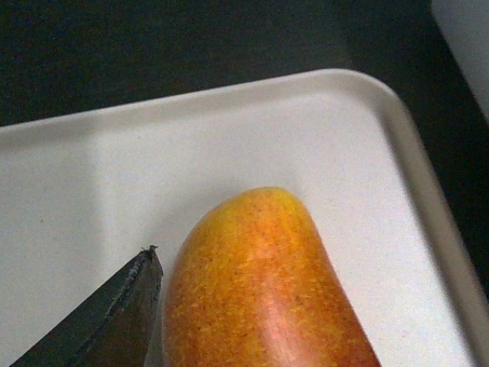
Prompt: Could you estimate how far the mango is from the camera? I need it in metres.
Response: Roughly 0.109 m from the viewpoint.

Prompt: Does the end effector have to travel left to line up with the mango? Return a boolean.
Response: true

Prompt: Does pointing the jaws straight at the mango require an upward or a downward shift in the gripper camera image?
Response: Down from the camera's view.

